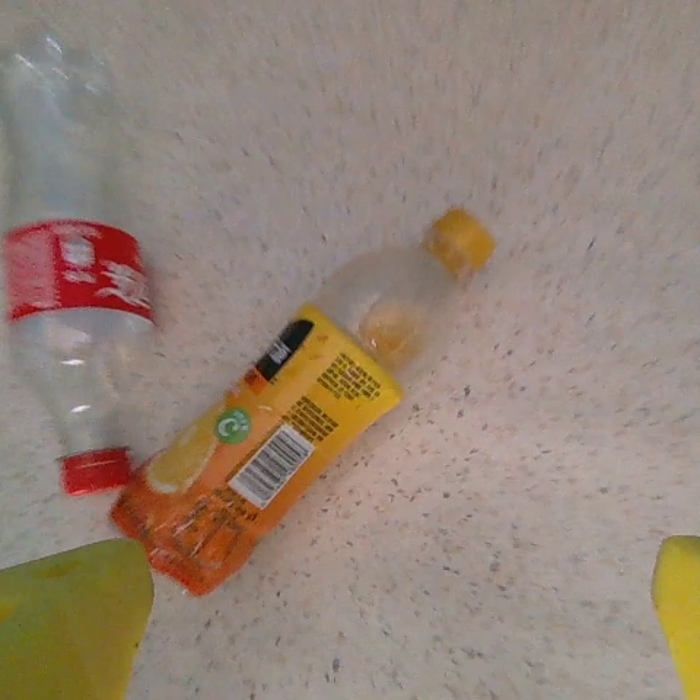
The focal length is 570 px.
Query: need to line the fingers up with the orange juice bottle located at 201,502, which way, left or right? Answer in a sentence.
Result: The side of the gripper that the orange juice bottle located at 201,502 is on is the left.
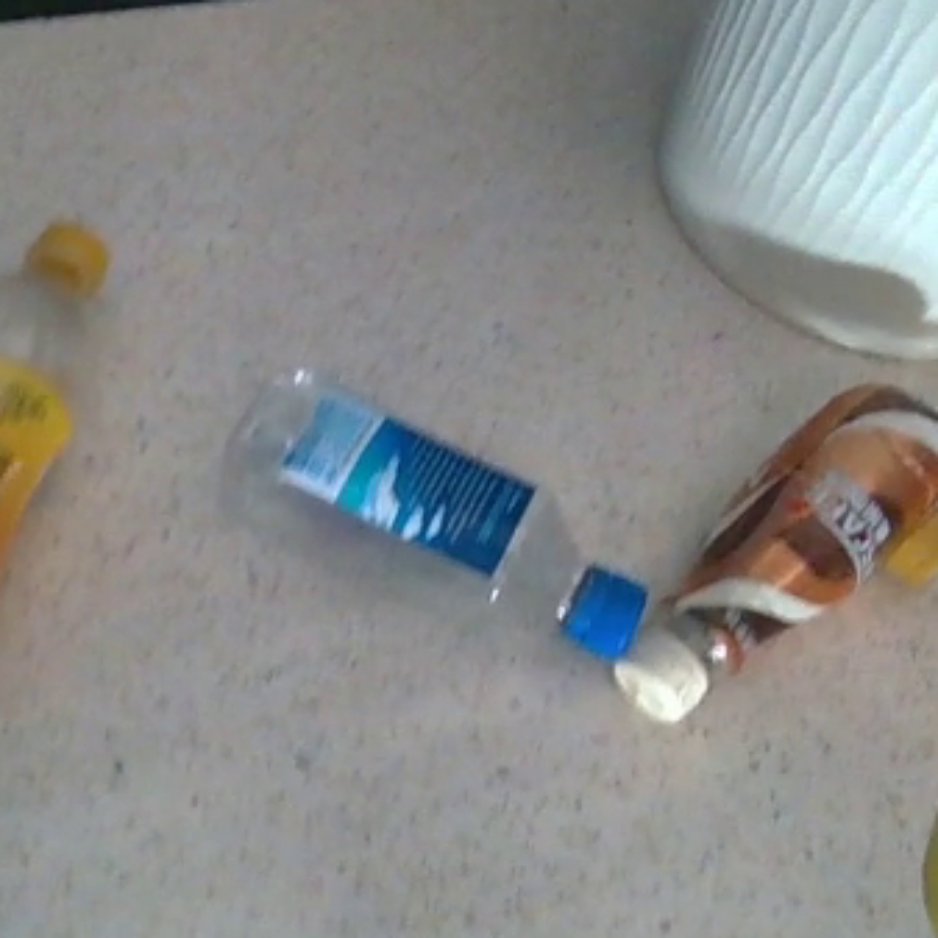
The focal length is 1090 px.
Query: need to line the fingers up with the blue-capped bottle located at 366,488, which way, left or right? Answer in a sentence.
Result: The side of the gripper that the blue-capped bottle located at 366,488 is on is the left.
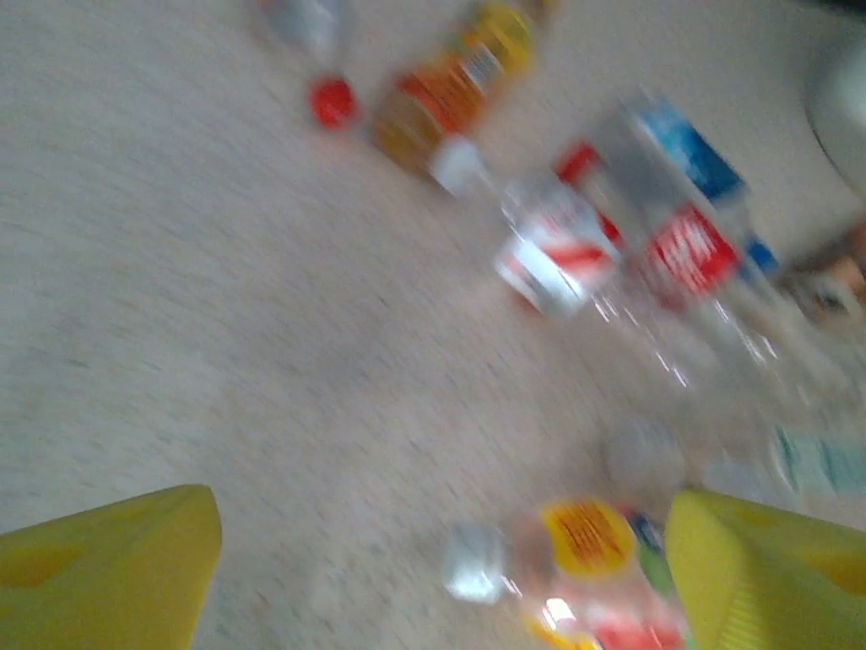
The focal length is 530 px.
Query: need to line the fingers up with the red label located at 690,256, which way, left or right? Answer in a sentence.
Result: The side of the gripper that the red label located at 690,256 is on is the right.
